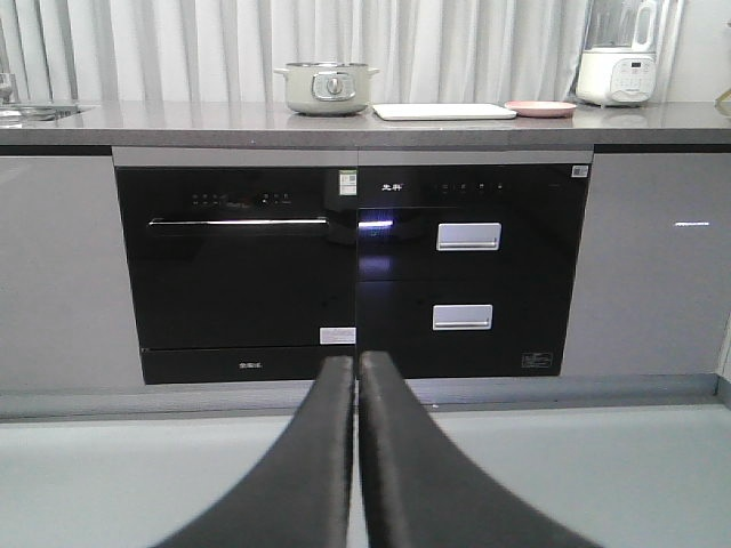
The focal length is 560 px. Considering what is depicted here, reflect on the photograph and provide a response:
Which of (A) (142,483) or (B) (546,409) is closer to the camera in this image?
(A) (142,483)

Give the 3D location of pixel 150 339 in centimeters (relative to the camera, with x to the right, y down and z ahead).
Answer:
(-54.4, 23.8, 152.3)

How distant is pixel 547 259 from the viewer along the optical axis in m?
1.519

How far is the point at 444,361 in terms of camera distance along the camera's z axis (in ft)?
5.312

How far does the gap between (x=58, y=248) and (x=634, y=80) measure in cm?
172.1

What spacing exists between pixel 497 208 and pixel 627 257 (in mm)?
387

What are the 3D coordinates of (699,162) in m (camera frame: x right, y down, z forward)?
(0.869, -0.222, 1.434)

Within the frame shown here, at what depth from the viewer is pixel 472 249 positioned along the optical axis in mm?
1498

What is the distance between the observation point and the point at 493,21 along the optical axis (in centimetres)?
189.9

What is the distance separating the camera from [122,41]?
1857 mm

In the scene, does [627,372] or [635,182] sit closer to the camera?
[635,182]

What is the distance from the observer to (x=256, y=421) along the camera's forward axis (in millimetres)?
1613

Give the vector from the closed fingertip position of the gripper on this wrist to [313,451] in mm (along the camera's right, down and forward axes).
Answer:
(-6, -2, -41)

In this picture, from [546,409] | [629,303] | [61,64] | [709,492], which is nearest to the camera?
[709,492]

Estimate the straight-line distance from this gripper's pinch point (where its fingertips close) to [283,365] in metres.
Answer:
1.508

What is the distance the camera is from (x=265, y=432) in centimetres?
156.8

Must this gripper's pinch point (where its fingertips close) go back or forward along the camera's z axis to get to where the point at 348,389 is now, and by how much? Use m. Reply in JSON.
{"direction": "back", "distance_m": 0.023}

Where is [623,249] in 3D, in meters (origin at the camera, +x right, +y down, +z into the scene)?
(0.715, -0.004, 1.513)

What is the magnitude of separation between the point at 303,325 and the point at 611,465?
0.870 meters

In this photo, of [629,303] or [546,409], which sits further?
[546,409]

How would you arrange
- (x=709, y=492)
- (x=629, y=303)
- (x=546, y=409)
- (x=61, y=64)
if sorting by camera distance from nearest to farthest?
(x=709, y=492) < (x=629, y=303) < (x=546, y=409) < (x=61, y=64)

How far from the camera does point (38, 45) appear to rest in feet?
6.040

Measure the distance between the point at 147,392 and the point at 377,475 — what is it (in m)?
1.654

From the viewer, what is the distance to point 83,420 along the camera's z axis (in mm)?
1604

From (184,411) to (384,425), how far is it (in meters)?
1.669

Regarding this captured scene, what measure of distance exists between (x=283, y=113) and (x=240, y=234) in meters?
0.421

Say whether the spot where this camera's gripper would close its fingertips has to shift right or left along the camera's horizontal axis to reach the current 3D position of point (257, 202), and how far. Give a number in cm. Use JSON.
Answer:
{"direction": "left", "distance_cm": 24.0}
